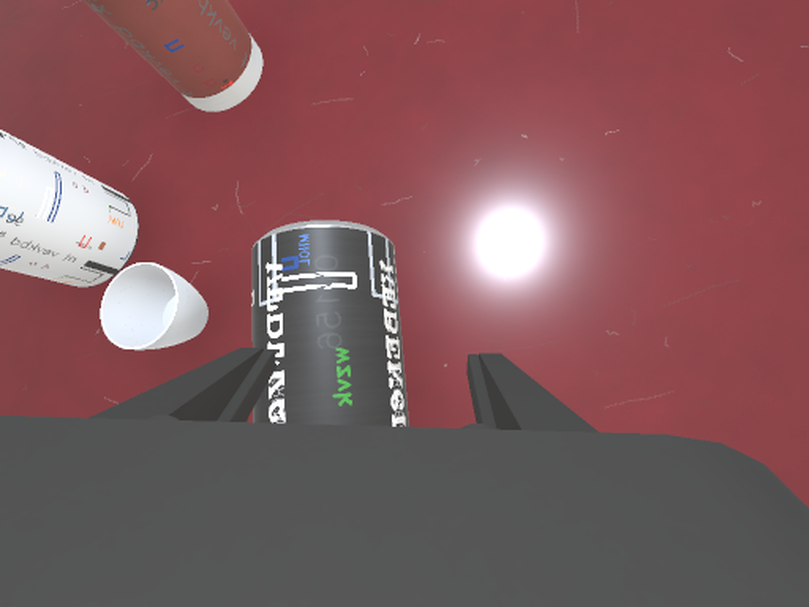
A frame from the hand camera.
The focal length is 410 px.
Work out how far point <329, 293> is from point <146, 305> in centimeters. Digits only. 16
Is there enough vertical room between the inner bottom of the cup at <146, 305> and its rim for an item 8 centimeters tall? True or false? False
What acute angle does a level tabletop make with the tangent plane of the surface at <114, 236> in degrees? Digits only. 90
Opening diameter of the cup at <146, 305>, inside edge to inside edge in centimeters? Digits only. 5
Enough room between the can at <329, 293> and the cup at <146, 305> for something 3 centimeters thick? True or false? True
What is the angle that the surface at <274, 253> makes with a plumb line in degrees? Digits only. 72
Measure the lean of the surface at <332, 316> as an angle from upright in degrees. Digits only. 66
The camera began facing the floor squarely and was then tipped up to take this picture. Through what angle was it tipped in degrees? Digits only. 16
